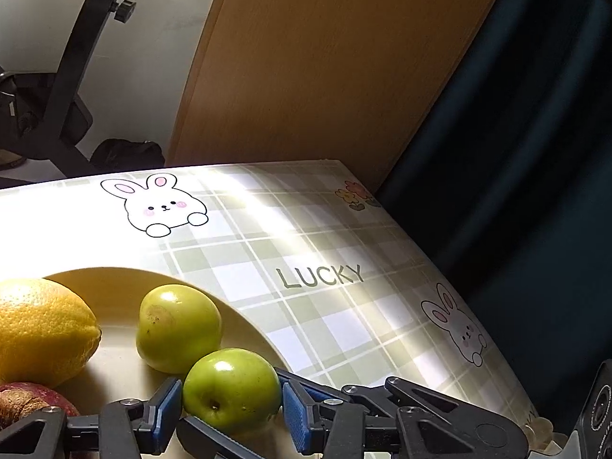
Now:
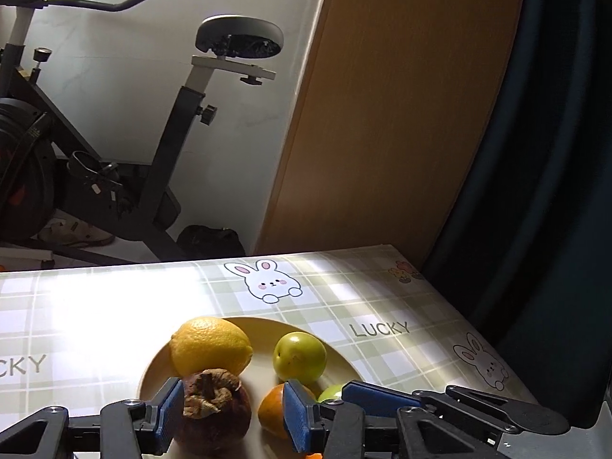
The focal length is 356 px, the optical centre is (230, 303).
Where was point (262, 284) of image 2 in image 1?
[150, 209]
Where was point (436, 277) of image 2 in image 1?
[394, 206]
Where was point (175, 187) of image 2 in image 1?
[87, 96]
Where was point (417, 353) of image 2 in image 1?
[374, 313]
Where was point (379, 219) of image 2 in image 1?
[326, 128]
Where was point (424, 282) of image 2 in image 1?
[381, 211]
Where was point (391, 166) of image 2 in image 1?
[346, 62]
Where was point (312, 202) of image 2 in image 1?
[237, 102]
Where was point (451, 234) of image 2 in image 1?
[417, 156]
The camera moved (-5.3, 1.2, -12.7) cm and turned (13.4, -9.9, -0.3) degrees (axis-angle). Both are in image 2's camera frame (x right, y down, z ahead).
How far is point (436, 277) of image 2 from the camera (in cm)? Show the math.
Match in image 1: (394, 206)
Lens distortion: too large to triangulate
Estimated depth ≈ 57.3 cm
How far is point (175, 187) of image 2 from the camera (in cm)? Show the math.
Match in image 1: (87, 96)
Lens distortion: too large to triangulate
Estimated depth ≈ 120.2 cm
